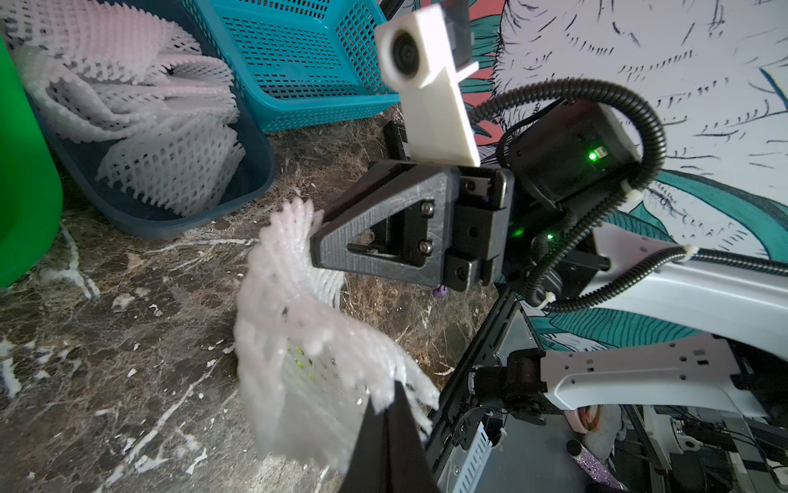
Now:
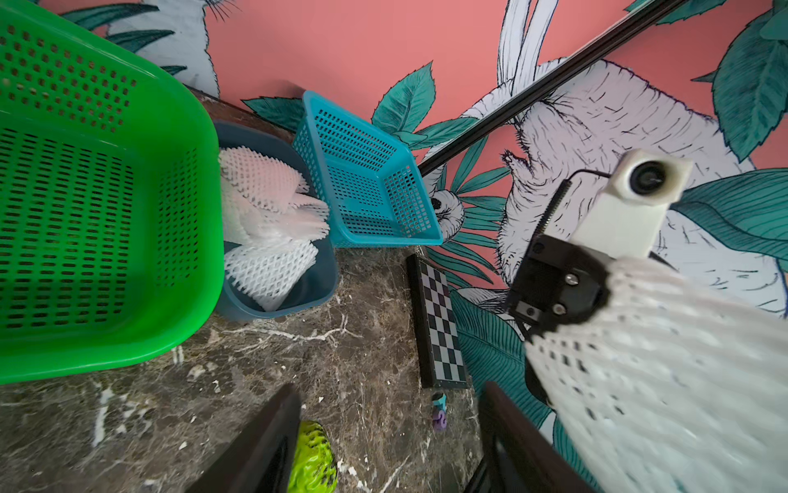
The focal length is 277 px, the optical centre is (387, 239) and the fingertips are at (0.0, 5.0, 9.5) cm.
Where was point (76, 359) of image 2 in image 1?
out of view
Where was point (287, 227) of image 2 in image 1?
[162, 104]
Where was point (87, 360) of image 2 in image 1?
out of view
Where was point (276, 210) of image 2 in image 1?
[128, 79]
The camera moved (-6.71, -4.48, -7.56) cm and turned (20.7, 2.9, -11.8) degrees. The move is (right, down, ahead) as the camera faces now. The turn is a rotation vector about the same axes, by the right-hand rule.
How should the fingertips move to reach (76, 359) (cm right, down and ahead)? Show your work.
Same point in image 1: out of view, so can't triangulate
Depth ≈ 16.5 cm
Right of the camera ≈ -18.6 cm
Down from the camera ≈ 6.7 cm
Offset = (right, down, depth) - fingertips = (-18.6, 6.7, 16.5) - (0.0, 5.0, 9.5) = (-18.6, 1.7, 7.0) cm
Between the fingers? no
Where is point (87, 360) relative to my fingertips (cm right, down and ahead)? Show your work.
Same point in image 1: out of view, so can't triangulate
Depth ≈ 16.8 cm
Right of the camera ≈ -18.3 cm
Down from the camera ≈ 6.9 cm
Offset = (right, down, depth) - fingertips = (-18.3, 6.9, 16.8) - (0.0, 5.0, 9.5) = (-18.3, 1.9, 7.3) cm
Between the fingers? no
